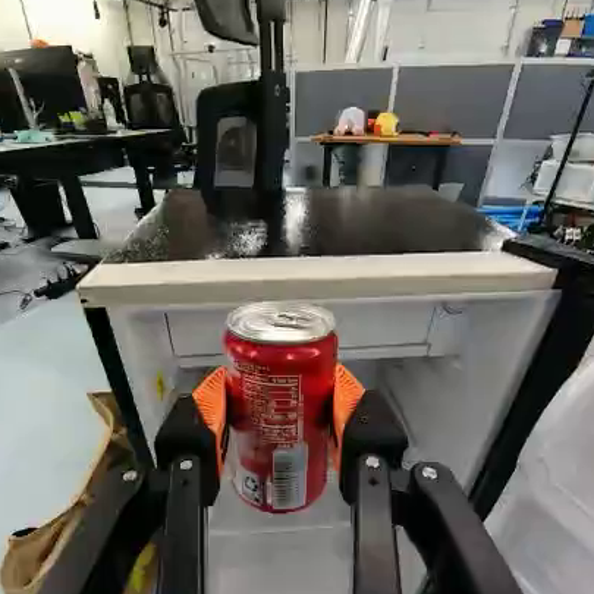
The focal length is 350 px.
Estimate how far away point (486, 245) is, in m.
0.372
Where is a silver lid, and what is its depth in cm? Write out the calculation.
Pixel: (264, 321)
Edges: (226, 322), (333, 322)
Size in the image = 333 - 226 = 107 px
Physical size: about 5.5 cm
Distance = focal length * physical size / size in the image = 350 * 5.5 / 107 = 18.0 cm
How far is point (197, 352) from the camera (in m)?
0.441
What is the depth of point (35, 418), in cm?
122.2
